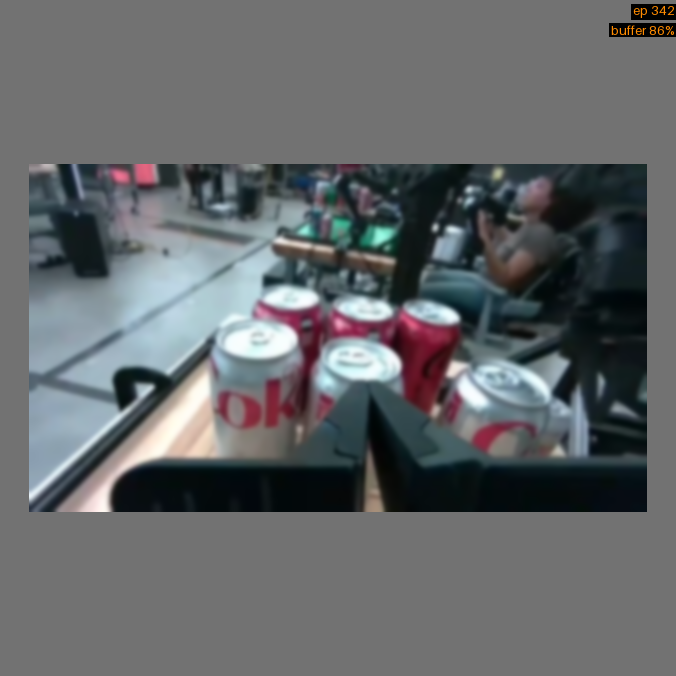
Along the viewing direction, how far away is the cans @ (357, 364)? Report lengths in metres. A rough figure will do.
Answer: 0.21 metres.
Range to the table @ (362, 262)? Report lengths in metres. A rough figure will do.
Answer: 1.56 metres.
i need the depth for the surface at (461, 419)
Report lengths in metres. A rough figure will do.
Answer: 0.21 metres.
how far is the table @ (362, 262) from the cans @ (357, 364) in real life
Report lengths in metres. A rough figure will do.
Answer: 1.42 metres.
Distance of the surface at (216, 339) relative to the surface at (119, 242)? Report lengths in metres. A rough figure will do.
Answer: 4.06 metres.
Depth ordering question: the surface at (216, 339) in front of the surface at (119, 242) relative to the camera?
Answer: Yes.
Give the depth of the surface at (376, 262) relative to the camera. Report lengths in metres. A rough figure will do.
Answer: 1.55 metres.
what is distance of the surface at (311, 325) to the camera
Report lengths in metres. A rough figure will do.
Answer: 0.27 metres.
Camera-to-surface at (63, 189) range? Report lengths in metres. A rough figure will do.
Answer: 3.01 metres.
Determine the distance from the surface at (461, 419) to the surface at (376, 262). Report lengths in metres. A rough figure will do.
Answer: 1.41 metres.
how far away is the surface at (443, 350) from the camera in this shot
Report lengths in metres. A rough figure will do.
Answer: 0.28 metres.
